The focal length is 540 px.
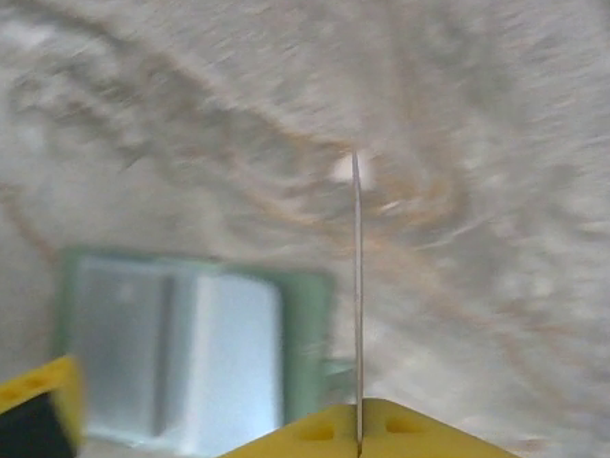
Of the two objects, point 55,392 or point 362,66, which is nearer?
point 55,392

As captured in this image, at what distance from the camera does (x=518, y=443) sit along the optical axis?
23.3cm

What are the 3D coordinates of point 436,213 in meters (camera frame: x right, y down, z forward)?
(0.063, -0.008, 0.250)

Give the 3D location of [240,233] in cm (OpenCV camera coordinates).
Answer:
(-3.3, 0.2, 28.5)

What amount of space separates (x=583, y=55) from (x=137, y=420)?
0.938ft

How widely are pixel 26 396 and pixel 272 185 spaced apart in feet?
0.466

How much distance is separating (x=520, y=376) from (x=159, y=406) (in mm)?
183

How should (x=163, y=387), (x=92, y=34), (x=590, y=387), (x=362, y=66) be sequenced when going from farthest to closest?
(x=92, y=34)
(x=163, y=387)
(x=362, y=66)
(x=590, y=387)

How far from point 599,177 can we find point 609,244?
1.18 inches

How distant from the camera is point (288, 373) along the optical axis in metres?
0.272

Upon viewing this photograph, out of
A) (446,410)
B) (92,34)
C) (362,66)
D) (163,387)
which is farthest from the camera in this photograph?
(92,34)

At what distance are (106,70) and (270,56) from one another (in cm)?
10.3

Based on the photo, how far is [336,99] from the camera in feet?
0.886

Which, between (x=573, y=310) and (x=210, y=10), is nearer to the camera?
(x=573, y=310)

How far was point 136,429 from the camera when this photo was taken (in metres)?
0.291

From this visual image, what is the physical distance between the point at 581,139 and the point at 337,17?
13.4cm

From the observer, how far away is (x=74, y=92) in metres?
0.326

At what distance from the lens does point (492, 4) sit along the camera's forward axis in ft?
0.806

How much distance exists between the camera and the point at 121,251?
30.9cm

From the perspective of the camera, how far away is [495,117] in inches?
9.56

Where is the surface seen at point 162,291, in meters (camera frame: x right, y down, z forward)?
(-0.074, 0.033, 0.288)

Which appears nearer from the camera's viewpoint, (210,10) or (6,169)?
(210,10)

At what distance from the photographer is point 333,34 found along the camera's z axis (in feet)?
0.894
